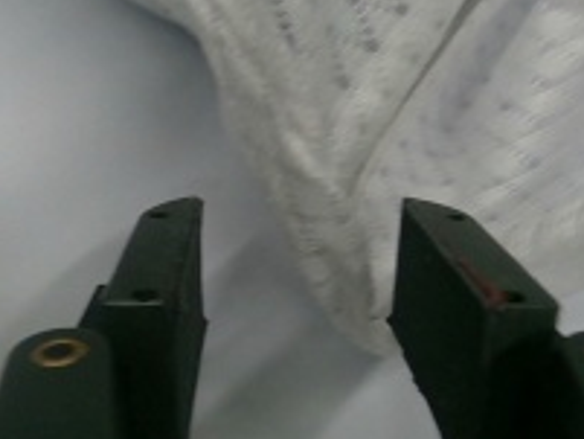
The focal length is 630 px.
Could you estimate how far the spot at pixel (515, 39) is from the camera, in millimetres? 130 millimetres
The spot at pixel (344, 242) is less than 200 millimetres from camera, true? yes
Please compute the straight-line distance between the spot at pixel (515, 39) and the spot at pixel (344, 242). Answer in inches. 2.4 inches
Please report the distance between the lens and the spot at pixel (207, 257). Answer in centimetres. 12.4 centimetres
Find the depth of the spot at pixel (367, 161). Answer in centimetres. 11.2 centimetres
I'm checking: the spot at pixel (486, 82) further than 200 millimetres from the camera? no
